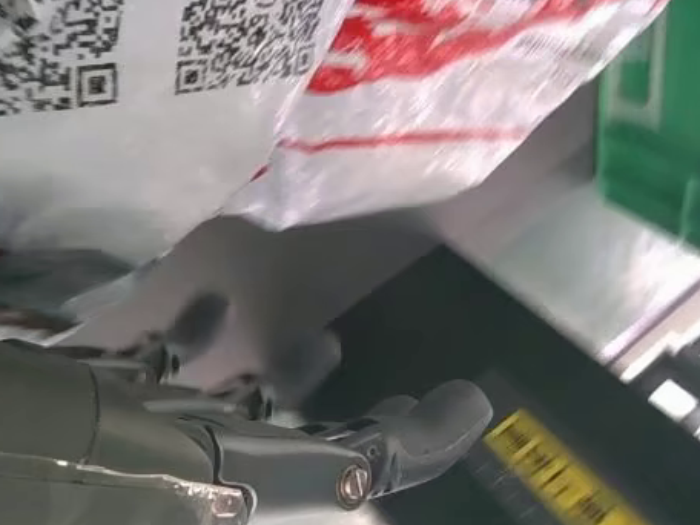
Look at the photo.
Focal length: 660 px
How much distance lies between the surface at (x=467, y=366) and the surface at (x=622, y=406), point to point?
Answer: Roughly 8.0 cm.
I'd like the distance from the camera to the surface at (x=536, y=447).
Answer: Roughly 33.6 cm from the viewpoint.
camera to the surface at (x=320, y=381) distance pls
Answer: The depth is 38.8 cm.
What's the straight distance from the surface at (x=320, y=381) over to the surface at (x=536, y=447)?
Answer: About 12.3 cm apart.
What's the depth to the surface at (x=571, y=381)?
Answer: Around 35.5 cm.
